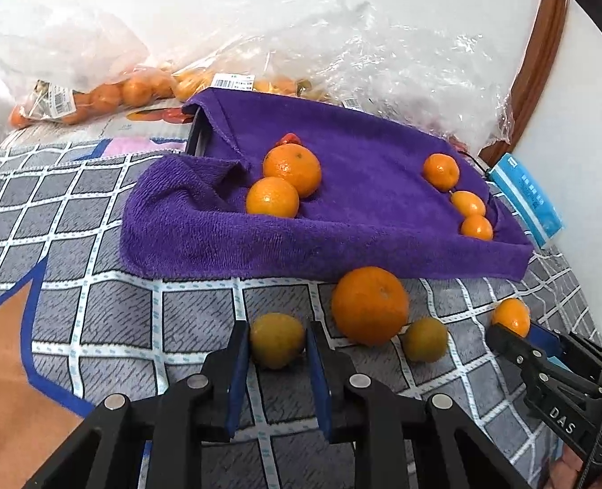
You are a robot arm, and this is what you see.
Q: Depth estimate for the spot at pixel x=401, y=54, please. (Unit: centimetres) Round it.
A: 28 centimetres.
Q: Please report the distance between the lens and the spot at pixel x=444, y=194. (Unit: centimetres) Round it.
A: Close to 27 centimetres.
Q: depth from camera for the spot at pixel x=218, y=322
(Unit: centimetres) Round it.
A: Close to 12 centimetres.
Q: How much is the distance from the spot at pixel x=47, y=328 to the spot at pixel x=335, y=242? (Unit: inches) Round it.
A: Roughly 6 inches.
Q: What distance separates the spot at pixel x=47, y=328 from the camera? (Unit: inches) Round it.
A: It's 3 inches away.
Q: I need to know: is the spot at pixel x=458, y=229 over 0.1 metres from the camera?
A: yep
